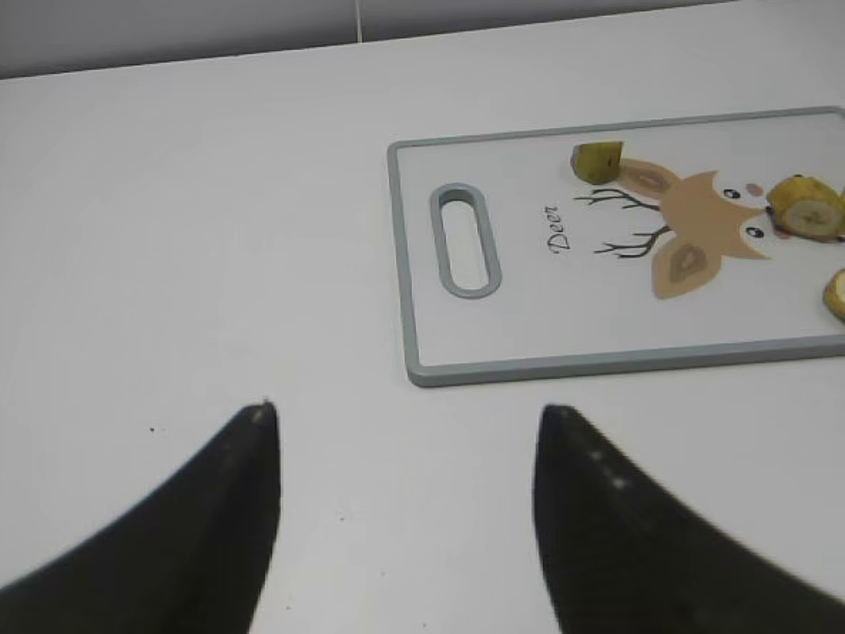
Give me the fingertip distance to the banana @ 808,210.
43.3 centimeters
